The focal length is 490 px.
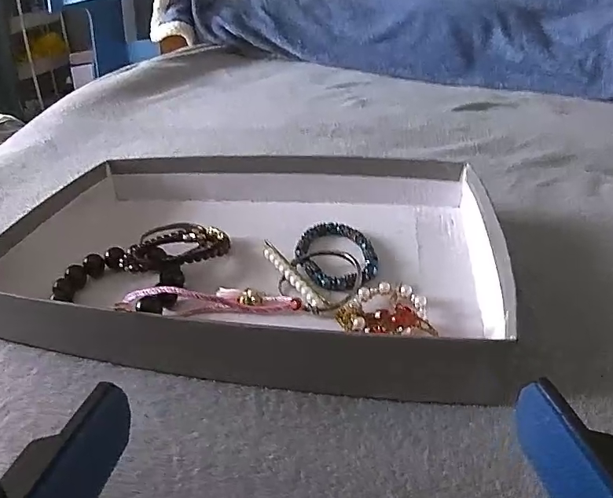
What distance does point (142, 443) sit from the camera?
175 millimetres

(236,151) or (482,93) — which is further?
(482,93)

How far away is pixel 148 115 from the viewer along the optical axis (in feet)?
2.064

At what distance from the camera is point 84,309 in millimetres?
197

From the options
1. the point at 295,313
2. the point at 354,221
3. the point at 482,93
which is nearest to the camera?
the point at 295,313

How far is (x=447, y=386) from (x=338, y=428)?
4.7cm

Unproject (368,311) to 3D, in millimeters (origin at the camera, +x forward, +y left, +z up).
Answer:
(237, -30, -31)

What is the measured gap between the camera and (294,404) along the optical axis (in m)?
0.194

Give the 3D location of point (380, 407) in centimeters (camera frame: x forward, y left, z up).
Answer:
(19.0, -3.0, -6.5)

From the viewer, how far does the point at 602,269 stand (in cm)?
26.7

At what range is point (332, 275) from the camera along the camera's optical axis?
0.899ft

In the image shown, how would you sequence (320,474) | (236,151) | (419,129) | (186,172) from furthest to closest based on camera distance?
(419,129) → (236,151) → (186,172) → (320,474)

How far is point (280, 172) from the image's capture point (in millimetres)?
352

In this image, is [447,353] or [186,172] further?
[186,172]

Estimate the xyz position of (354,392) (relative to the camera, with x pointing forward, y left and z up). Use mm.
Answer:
(193, -20, -59)

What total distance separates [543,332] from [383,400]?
0.095 metres

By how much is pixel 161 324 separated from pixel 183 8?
3.309 feet

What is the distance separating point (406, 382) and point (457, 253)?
0.126m

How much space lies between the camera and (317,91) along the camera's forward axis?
0.694m

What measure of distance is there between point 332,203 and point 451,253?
0.102 metres

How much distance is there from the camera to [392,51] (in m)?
0.911

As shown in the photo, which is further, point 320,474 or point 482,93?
point 482,93

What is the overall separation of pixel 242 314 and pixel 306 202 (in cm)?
13.2
